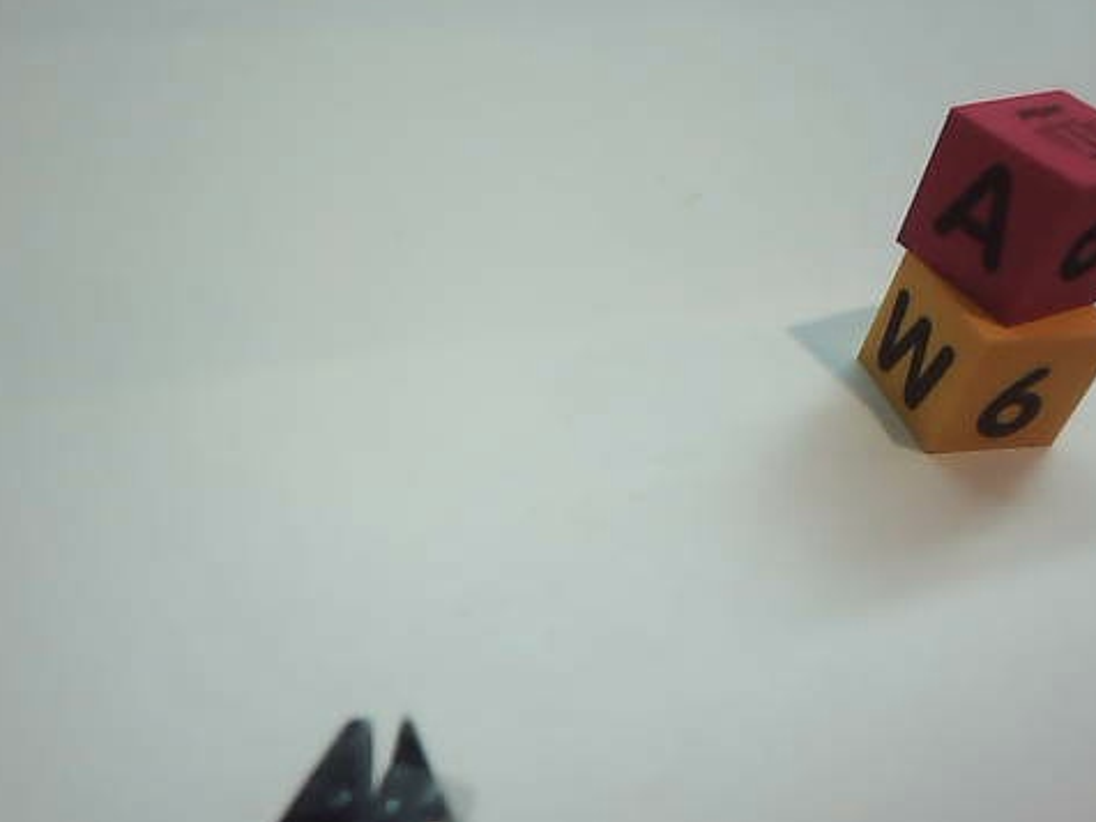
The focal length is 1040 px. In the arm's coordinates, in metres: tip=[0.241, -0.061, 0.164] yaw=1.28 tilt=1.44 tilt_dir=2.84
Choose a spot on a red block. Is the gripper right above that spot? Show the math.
Red block: pixel (1044, 196)
Going straight down, the gripper lands: below the image
Gap right in the image ≈ 0.171 m
Gap up in the image ≈ 0.216 m
Image right, in the arm's axes = (cos(yaw), sin(yaw)) = (cos(1.28), sin(1.28)) = (0.287, 0.958)
Image up, in the arm's axes = (-sin(yaw), cos(yaw)) = (-0.958, 0.287)
Move = gap right × image right + gap up × image up = 0.171 × (0.287, 0.958) + 0.216 × (-0.958, 0.287) = (-0.158, 0.226) m
New position = tip + move = (0.241, -0.061) + (-0.158, 0.226) = (0.083, 0.165) m
Distance to move = √((-0.158)² + 0.226²) = 0.276 m
Lined up (within 0.02 m)? 0.276 ≥ 0.02, so no
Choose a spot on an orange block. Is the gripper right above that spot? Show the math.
Orange block: pixel (972, 381)
Going straight down, the gripper lands: below the image
Gap right in the image ≈ 0.168 m
Gap up in the image ≈ 0.205 m
Image right, in the arm's axes = (cos(yaw), sin(yaw)) = (cos(1.28), sin(1.28)) = (0.287, 0.958)
Image up, in the arm's axes = (-sin(yaw), cos(yaw)) = (-0.958, 0.287)
Move = gap right × image right + gap up × image up = 0.168 × (0.287, 0.958) + 0.205 × (-0.958, 0.287) = (-0.148, 0.220) m
New position = tip + move = (0.241, -0.061) + (-0.148, 0.220) = (0.093, 0.159) m
Distance to move = √((-0.148)² + 0.220²) = 0.265 m
Lined up (within 0.02 m)? 0.265 ≥ 0.02, so no
